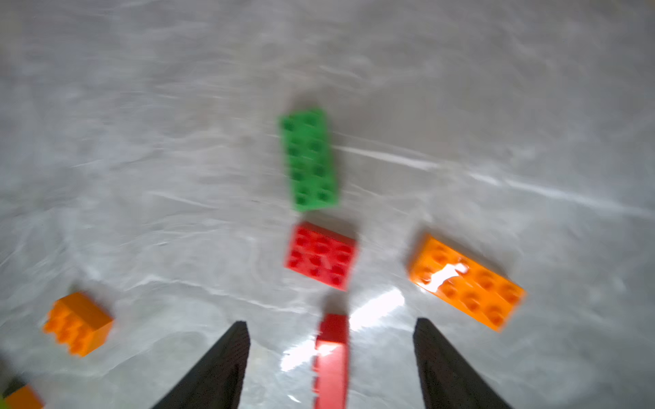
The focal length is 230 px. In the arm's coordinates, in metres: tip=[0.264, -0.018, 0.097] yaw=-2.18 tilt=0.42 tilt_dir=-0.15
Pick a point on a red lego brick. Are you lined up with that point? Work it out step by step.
Red lego brick: pixel (321, 252)
Spot straight below the gripper: (346, 269)
Offset right in the picture ≈ -0.018 m
Offset up in the picture ≈ 0.012 m
Picture right, in the arm's axes = (cos(yaw), sin(yaw)) = (cos(-2.18), sin(-2.18)) = (-0.572, -0.820)
Picture up, in the arm's axes = (-sin(yaw), cos(yaw)) = (0.820, -0.572)
Move = offset right * picture right + offset up * picture up = -0.018 * (-0.572, -0.820) + 0.012 * (0.820, -0.572) = (0.020, 0.008) m
Goal = tip + move = (0.264, -0.018) + (0.020, 0.008) = (0.284, -0.010) m
Distance to move = sqrt(0.020^2 + 0.008^2) = 0.022 m
Lined up (within 0.02 m)? 0.022 >= 0.02, so no
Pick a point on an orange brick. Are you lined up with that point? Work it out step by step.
Orange brick: pixel (78, 322)
Spot straight below the gripper: (346, 269)
Offset right in the picture ≈ -0.253 m
Offset up in the picture ≈ -0.068 m
Picture right, in the arm's axes = (cos(yaw), sin(yaw)) = (cos(-2.18), sin(-2.18)) = (-0.572, -0.820)
Picture up, in the arm's axes = (-sin(yaw), cos(yaw)) = (0.820, -0.572)
Move = offset right * picture right + offset up * picture up = -0.253 * (-0.572, -0.820) + (-0.068) * (0.820, -0.572) = (0.089, 0.246) m
Goal = tip + move = (0.264, -0.018) + (0.089, 0.246) = (0.353, 0.228) m
Distance to move = sqrt(0.089^2 + 0.246^2) = 0.262 m
Lined up (within 0.02 m)? 0.262 >= 0.02, so no
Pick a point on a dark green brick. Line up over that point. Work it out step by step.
Dark green brick: pixel (303, 126)
Spot straight below the gripper: (346, 269)
Offset right in the picture ≈ -0.031 m
Offset up in the picture ≈ 0.093 m
Picture right, in the arm's axes = (cos(yaw), sin(yaw)) = (cos(-2.18), sin(-2.18)) = (-0.572, -0.820)
Picture up, in the arm's axes = (-sin(yaw), cos(yaw)) = (0.820, -0.572)
Move = offset right * picture right + offset up * picture up = -0.031 * (-0.572, -0.820) + 0.093 * (0.820, -0.572) = (0.094, -0.028) m
Goal = tip + move = (0.264, -0.018) + (0.094, -0.028) = (0.358, -0.046) m
Distance to move = sqrt(0.094^2 + (-0.028)^2) = 0.098 m
Already lined up (within 0.02 m)? 0.098 >= 0.02, so no
